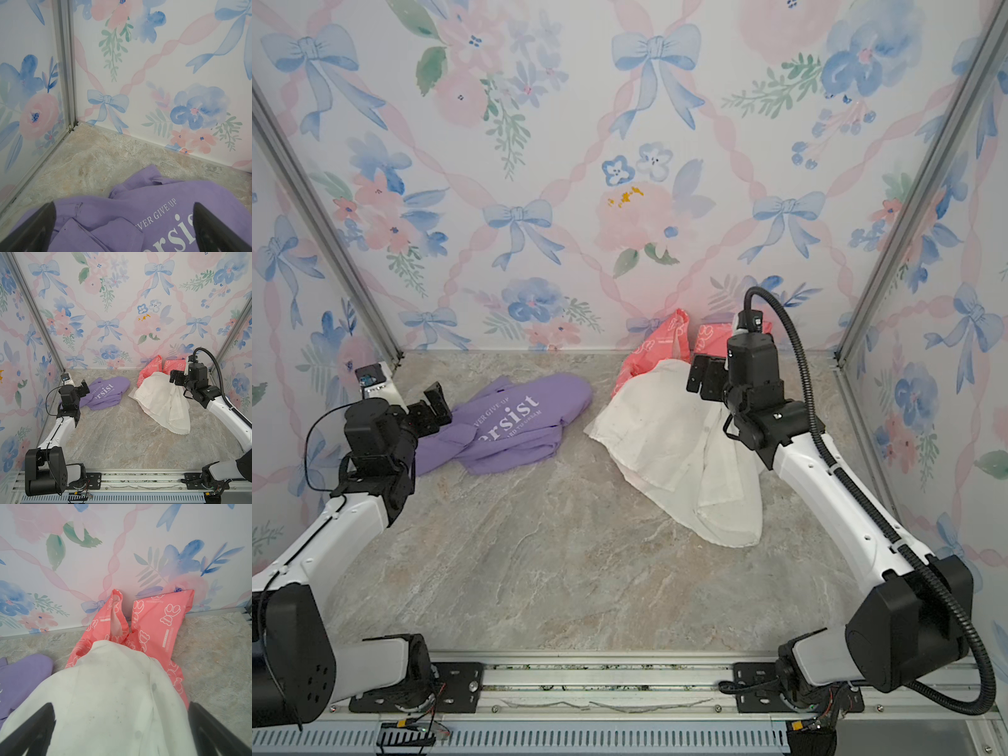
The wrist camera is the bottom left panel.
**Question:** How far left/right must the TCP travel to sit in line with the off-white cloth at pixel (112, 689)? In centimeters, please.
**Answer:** The TCP must translate sideways to align with the off-white cloth at pixel (112, 689), by 1.5 centimeters left.

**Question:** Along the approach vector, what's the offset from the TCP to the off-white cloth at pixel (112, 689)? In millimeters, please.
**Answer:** In the pointing direction, the distance still to close between the jaws and the off-white cloth at pixel (112, 689) is 109 millimeters.

